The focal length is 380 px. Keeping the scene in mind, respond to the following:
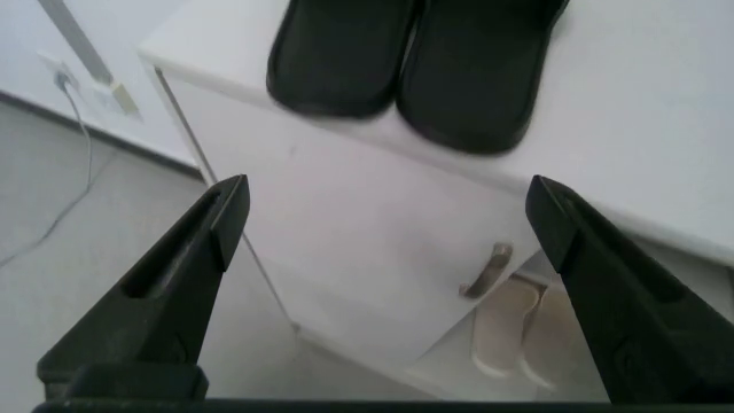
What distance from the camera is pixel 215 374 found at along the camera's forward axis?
0.71 meters

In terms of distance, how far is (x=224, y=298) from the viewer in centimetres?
76.6

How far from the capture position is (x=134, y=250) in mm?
812

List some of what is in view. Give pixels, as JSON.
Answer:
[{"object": "door handle", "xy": [487, 270]}]
